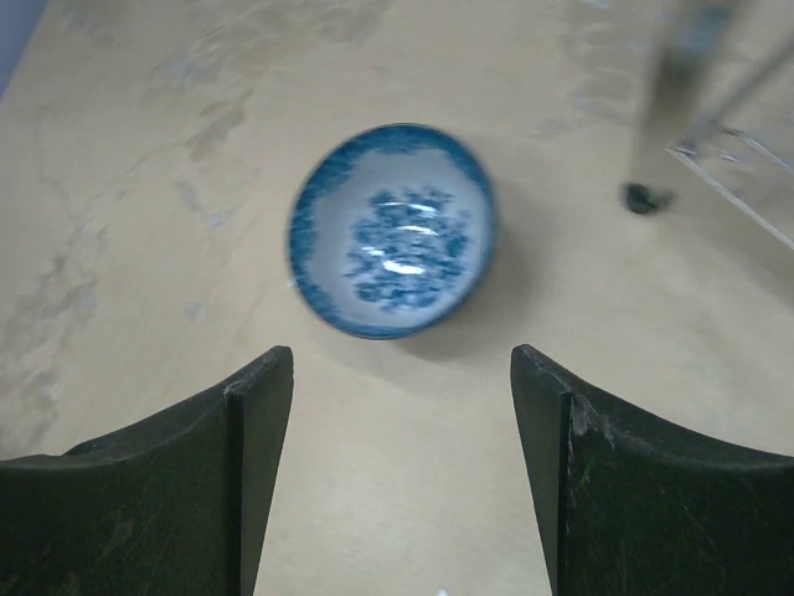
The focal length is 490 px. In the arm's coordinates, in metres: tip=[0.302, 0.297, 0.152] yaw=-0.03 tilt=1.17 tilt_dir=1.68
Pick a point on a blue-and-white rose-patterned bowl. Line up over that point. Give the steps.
Blue-and-white rose-patterned bowl: pixel (392, 230)
Spot straight below the gripper: (485, 390)
Gap right in the picture: about -0.050 m
Gap up in the picture: about 0.099 m
Picture right, in the arm's axes = (cos(yaw), sin(yaw)) = (cos(-0.03), sin(-0.03)) = (1.000, -0.030)
Picture up, in the arm's axes = (-sin(yaw), cos(yaw)) = (0.030, 1.000)
Move = gap right * picture right + gap up * picture up = -0.050 * (1.000, -0.030) + 0.099 * (0.030, 1.000) = (-0.047, 0.101) m
Goal = tip + move = (0.302, 0.297) + (-0.047, 0.101) = (0.255, 0.398) m
Length of the move = sqrt((-0.047)^2 + 0.101^2) = 0.111 m
Already lined up (within 0.02 m)? 0.111 >= 0.02, so no
